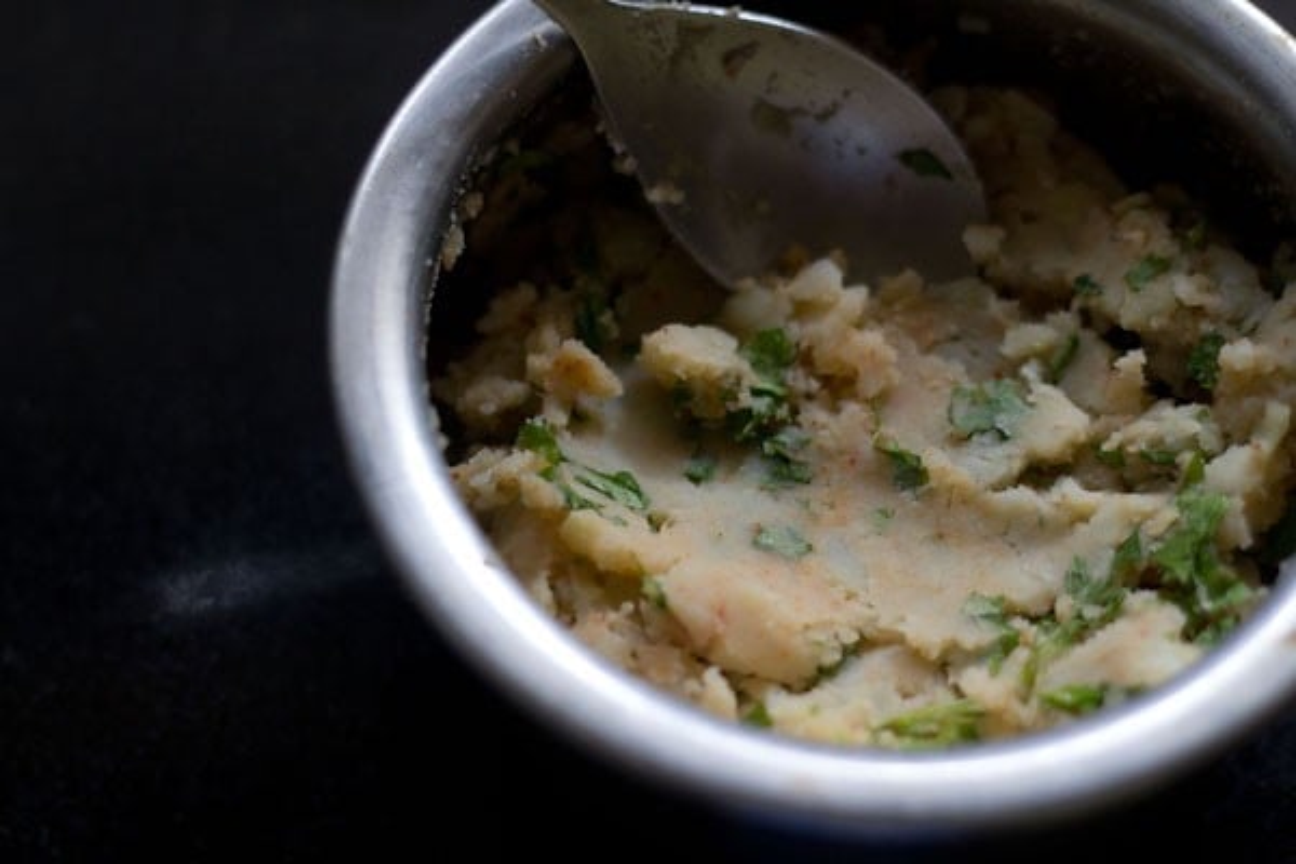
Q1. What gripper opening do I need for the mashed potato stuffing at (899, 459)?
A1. 12.0 cm

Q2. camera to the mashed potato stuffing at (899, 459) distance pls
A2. 41.5 cm

